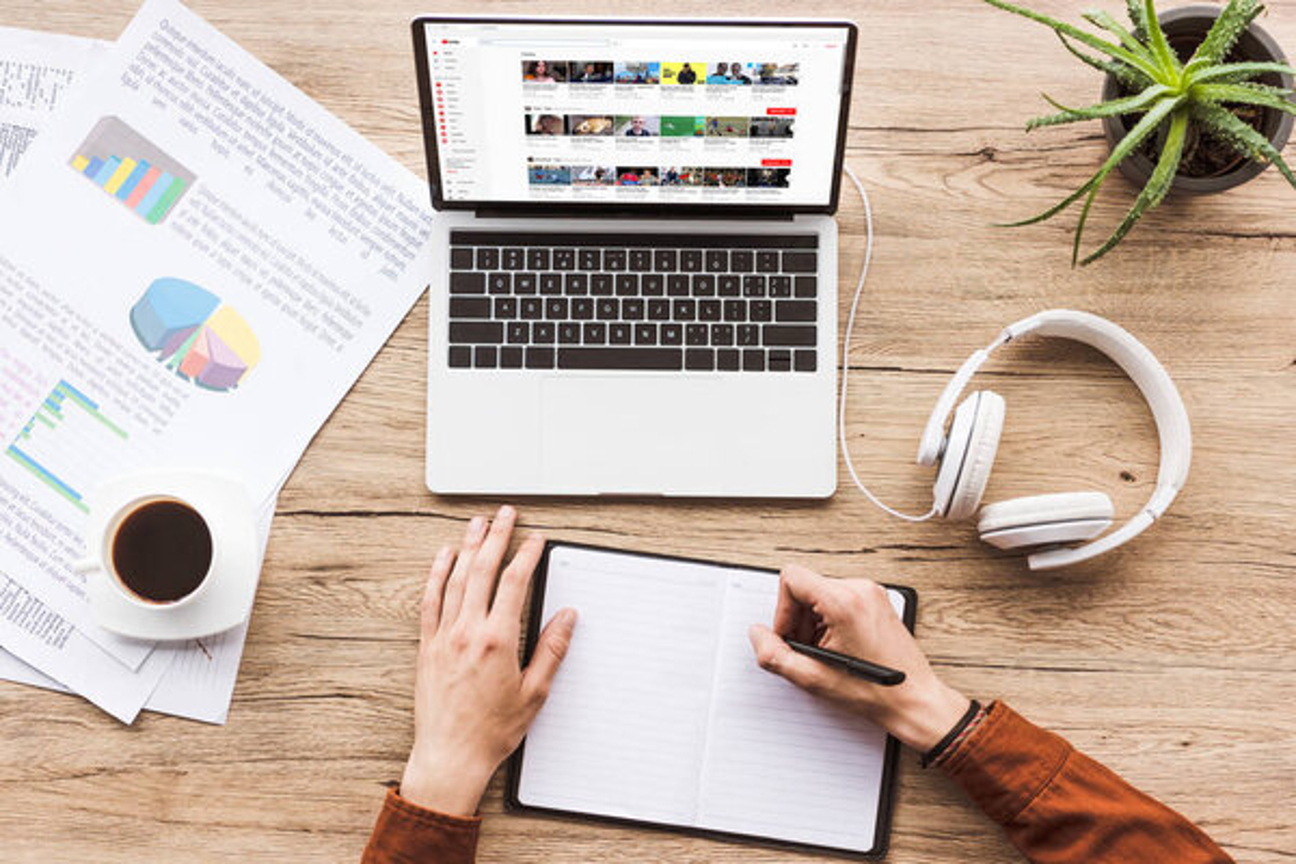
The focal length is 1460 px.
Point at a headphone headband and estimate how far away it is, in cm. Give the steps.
Location: (1137, 374)
Endpoints: (988, 346), (1184, 480)
Size in the image = √((1184 - 988)² + (480 - 346)²) = 237 px
Real size ≈ 17.3 cm
Distance from the camera = focal length × real size / size in the image = 1460 × 17.3 / 237 = 106.6 cm
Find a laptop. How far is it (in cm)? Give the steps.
Location: (633, 253)
Endpoints: (633, 20), (633, 495)
Size in the image = 495 - 20 = 475 px
Real size ≈ 35.0 cm
Distance from the camera = focal length × real size / size in the image = 1460 × 35.0 / 475 = 107.6 cm
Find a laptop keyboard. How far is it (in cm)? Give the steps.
Location: (631, 301)
Endpoints: (450, 301), (817, 309)
Size in the image = √((817 - 450)² + (309 - 301)²) = 367 px
Real size ≈ 27.2 cm
Distance from the camera = focal length × real size / size in the image = 1460 × 27.2 / 367 = 108.2 cm
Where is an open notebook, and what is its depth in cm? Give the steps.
Location: (694, 709)
Endpoints: (534, 618), (888, 821)
Size in the image = √((888 - 534)² + (821 - 618)²) = 408 px
Real size ≈ 30.1 cm
Distance from the camera = focal length × real size / size in the image = 1460 × 30.1 / 408 = 107.7 cm
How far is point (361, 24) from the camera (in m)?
1.116
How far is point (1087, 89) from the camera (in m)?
1.113
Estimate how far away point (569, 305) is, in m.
1.083
